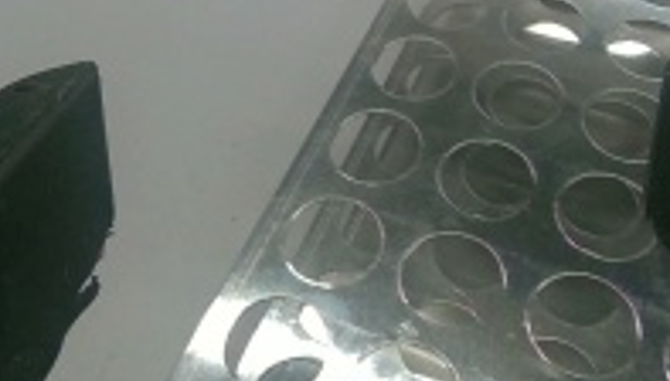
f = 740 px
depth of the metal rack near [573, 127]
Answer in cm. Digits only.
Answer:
15.3
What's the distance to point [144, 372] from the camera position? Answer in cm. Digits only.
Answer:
20.8
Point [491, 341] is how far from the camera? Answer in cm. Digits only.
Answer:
13.0
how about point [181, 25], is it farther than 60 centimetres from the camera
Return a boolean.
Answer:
false
